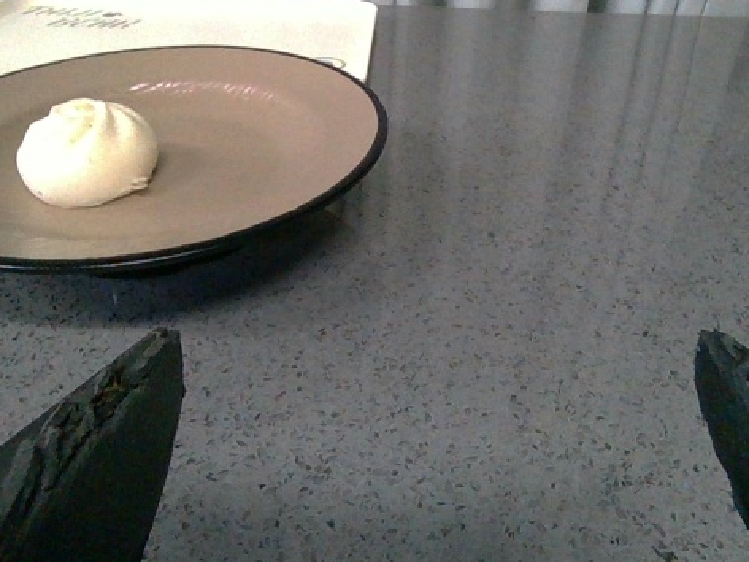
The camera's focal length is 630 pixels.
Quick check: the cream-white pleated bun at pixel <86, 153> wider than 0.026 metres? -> Yes.
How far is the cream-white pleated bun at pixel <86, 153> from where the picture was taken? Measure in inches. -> I'd say 10.3 inches.
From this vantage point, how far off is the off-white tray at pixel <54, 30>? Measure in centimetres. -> The camera is 59.7 centimetres from the off-white tray at pixel <54, 30>.
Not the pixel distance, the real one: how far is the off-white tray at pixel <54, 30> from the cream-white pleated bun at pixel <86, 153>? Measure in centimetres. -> It comes to 40.8 centimetres.
